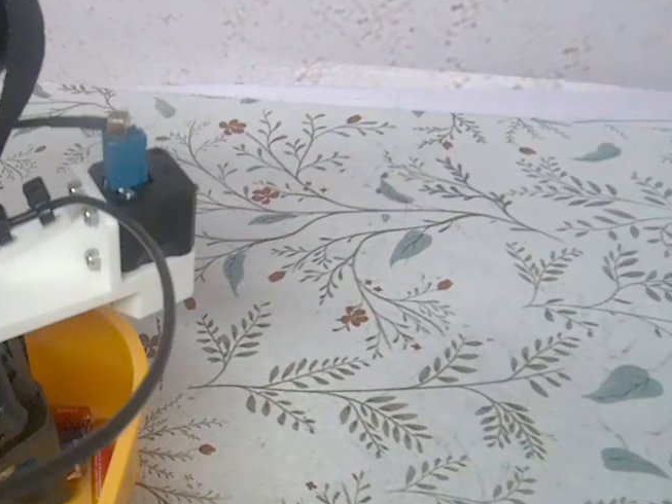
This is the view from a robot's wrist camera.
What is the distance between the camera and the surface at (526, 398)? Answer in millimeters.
~352 millimeters

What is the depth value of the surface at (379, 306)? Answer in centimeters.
~38.6 centimeters

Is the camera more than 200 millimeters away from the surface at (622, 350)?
Yes

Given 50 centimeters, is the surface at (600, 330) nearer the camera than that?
Yes

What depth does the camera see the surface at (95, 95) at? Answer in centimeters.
~52.6 centimeters

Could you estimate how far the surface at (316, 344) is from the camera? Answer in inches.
~14.3 inches

